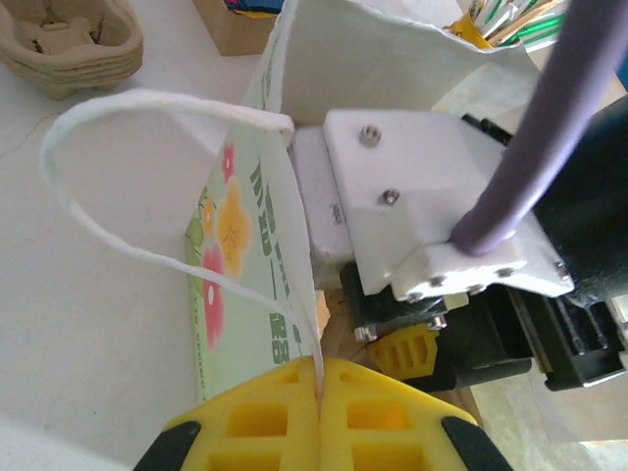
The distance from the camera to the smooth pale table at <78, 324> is 11 inches.
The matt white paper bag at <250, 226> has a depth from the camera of 6 inches.
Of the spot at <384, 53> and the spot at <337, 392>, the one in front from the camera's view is the spot at <337, 392>.
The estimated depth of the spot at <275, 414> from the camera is 3 inches.
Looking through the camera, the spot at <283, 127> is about 4 inches away.
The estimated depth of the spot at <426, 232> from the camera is 3 inches.
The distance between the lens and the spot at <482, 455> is 2 inches.
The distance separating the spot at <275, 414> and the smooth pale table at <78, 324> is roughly 11 inches.
